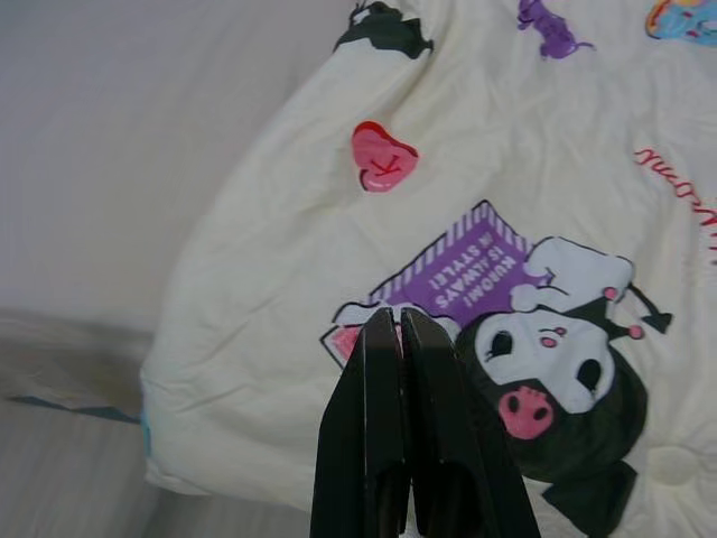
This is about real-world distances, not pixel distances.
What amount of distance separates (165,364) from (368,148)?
0.250 m

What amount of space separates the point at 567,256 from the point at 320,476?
1.150ft

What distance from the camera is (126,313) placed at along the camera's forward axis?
39.9 centimetres

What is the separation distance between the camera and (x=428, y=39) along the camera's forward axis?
49.2 cm

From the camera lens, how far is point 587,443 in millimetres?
321

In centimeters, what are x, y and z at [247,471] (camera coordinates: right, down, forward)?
(-8.4, 16.0, 35.6)

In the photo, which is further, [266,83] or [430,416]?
[266,83]

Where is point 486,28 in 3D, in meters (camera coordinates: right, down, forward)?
(0.153, -0.275, 0.524)

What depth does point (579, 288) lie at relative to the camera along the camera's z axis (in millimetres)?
352

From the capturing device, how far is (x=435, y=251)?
36.6 cm

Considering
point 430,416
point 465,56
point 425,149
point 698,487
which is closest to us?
point 430,416

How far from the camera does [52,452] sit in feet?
2.774

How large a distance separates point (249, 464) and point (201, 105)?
0.413 m

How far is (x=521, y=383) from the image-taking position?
0.325m

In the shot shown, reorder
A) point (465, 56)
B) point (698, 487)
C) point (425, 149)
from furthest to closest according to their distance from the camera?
1. point (465, 56)
2. point (425, 149)
3. point (698, 487)

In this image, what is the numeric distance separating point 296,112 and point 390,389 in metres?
0.399

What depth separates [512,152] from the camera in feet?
1.392

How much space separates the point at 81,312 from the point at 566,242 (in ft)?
1.399

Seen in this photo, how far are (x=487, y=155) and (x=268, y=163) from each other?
0.661 feet

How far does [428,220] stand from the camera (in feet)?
1.253

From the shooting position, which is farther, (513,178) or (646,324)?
(513,178)

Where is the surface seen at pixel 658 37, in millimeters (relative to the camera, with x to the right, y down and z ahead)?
(347, -262, 518)

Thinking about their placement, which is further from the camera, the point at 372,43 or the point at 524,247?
the point at 372,43
